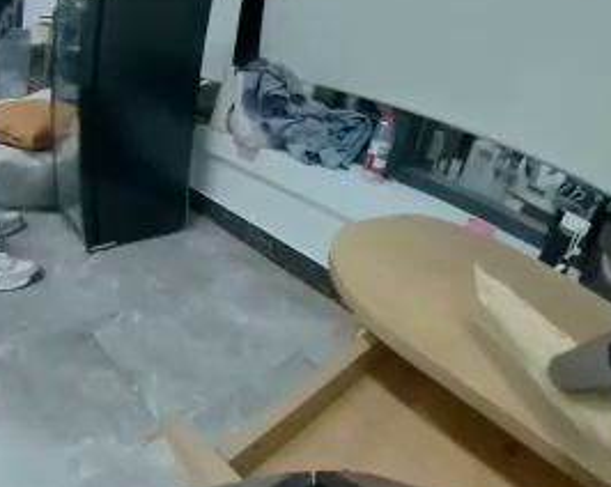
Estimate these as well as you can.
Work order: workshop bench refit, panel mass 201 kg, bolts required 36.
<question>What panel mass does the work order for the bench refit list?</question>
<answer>The listed panel mass is 201 kg.</answer>
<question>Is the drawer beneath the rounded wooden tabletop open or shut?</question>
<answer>The drawer is open.</answer>
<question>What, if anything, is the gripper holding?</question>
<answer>The gripper doesn't appear to be holding anything.</answer>
<question>In terms of depth, which comes first from the camera: the black cabinet at (x=134, y=79) or pixel (x=134, y=251)?</question>
<answer>black cabinet at (x=134, y=79)</answer>
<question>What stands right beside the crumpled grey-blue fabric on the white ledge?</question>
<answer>A bottle with a red cap</answer>
<question>Please determine how far apart the black cabinet at (x=134, y=79) and pixel (x=384, y=152) are. (in inches) No need to be exact. Leave out the unit.</question>
<answer>31</answer>
